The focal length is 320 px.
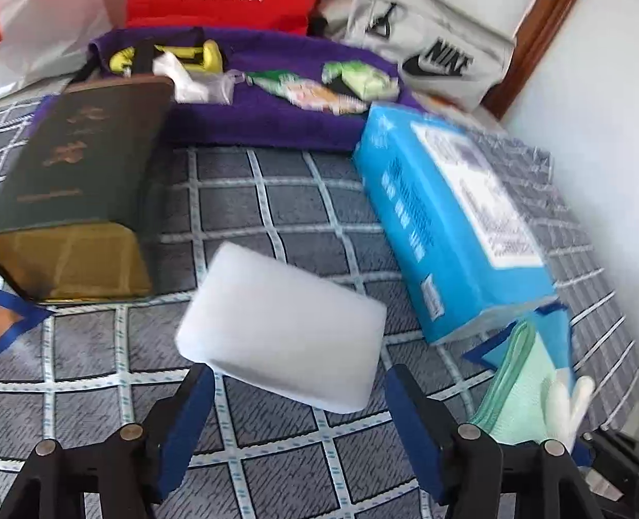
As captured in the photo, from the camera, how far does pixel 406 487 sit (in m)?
0.12

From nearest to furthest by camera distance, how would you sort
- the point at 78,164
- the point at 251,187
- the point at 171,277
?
1. the point at 78,164
2. the point at 171,277
3. the point at 251,187

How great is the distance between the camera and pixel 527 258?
0.16 meters

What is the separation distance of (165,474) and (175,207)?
0.15m

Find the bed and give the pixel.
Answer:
[305,471]

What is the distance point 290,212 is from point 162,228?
7.7cm

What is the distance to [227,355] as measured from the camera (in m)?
0.11

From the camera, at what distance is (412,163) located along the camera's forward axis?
0.566 feet

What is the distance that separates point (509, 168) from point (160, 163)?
16.93 inches

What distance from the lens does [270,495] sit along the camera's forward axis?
0.341ft

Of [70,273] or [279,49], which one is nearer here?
[70,273]

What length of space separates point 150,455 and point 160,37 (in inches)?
14.86

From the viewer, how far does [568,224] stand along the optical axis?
359mm

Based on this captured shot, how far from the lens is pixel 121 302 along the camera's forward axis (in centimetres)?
12.9

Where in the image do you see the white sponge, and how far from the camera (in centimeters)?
[285,332], 11.8 centimeters

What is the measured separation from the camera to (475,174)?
7.31 inches

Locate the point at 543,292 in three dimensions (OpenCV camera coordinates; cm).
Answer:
(13.2, 1.6, 15.1)

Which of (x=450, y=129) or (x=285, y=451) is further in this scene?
(x=450, y=129)

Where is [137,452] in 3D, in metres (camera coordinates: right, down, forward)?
(-0.044, 0.047, 0.057)
